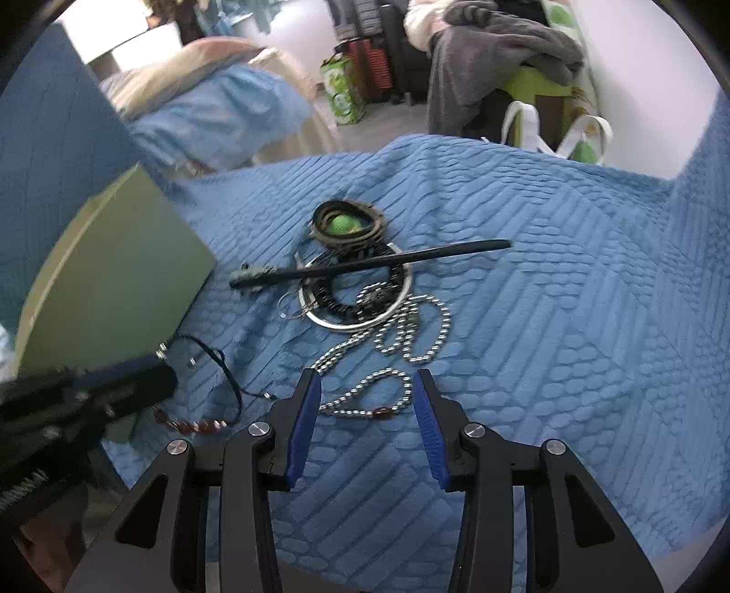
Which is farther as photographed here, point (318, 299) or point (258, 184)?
point (258, 184)

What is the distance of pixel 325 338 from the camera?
0.495 feet

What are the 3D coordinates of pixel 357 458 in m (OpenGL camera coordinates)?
(-0.003, -0.072, -0.116)

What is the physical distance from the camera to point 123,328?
0.139 metres

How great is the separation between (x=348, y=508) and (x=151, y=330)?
17.6cm

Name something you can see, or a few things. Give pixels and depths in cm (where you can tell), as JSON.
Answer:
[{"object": "black hair stick", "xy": [365, 264], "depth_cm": 15.4}, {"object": "silver bangle", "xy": [356, 297]}, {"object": "braided dark bracelet", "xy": [348, 224]}, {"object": "silver ball-chain necklace", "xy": [388, 346]}, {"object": "blue quilt", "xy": [547, 319], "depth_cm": 13.2}]

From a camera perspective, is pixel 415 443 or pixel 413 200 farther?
pixel 413 200

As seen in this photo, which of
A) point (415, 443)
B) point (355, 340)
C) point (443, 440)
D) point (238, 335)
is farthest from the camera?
point (238, 335)

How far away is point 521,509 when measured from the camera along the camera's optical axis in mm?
86

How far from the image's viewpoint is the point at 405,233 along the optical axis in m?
0.178

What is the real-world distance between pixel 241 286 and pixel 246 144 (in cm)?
50.2

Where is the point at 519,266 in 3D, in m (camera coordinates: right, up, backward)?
(0.097, 0.024, -0.152)

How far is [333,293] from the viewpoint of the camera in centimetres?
16.3

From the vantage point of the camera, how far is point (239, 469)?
0.060 meters

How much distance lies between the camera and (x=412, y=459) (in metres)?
0.112

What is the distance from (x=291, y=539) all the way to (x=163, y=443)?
11.1cm

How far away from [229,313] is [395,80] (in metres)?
1.563

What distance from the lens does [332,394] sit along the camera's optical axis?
13.5cm
